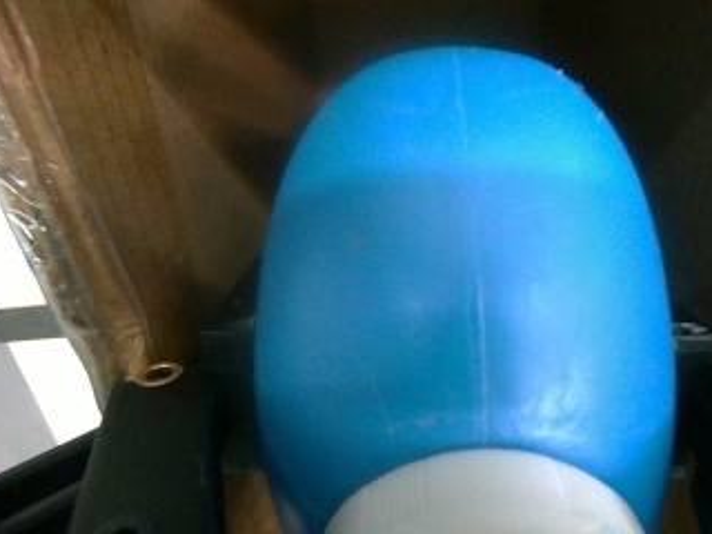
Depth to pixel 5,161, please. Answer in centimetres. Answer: Pixel 5,161 sits about 5.1 cm away.
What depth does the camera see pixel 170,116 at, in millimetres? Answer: Its depth is about 79 mm.
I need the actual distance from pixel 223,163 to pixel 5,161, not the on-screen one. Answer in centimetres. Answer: Best guess: 5.0 cm.
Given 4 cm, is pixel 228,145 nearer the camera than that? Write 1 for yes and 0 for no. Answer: 0
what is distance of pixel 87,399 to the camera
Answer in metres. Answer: Roughly 0.301 m from the viewpoint.
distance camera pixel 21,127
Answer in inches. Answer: Maybe 2.0 in.
